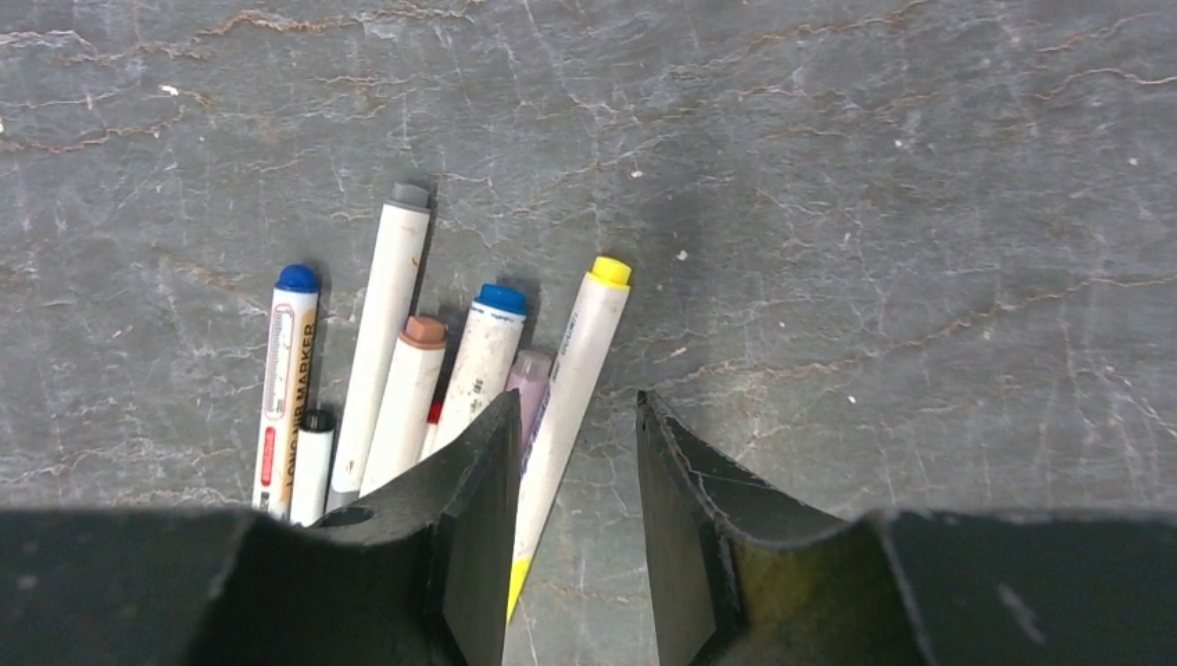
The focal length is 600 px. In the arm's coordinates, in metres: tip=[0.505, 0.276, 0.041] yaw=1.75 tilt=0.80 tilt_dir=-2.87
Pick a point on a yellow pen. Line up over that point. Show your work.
Yellow pen: at (576, 361)
Spot straight below the gripper: (586, 388)
Gap right in the picture ≈ -0.003 m
Gap up in the picture ≈ 0.008 m
Picture right, in the arm's axes = (cos(yaw), sin(yaw)) = (cos(1.75), sin(1.75)) = (-0.178, 0.984)
Picture up, in the arm's axes = (-sin(yaw), cos(yaw)) = (-0.984, -0.178)
Move = gap right · picture right + gap up · picture up = -0.003 · (-0.178, 0.984) + 0.008 · (-0.984, -0.178) = (-0.007, -0.004) m
Target = tip + move = (0.505, 0.276) + (-0.007, -0.004) = (0.498, 0.272) m
Length of the move = √((-0.007)² + (-0.004)²) = 0.008 m
Lined up before the move (within 0.02 m)? 0.008 < 0.02, so yes
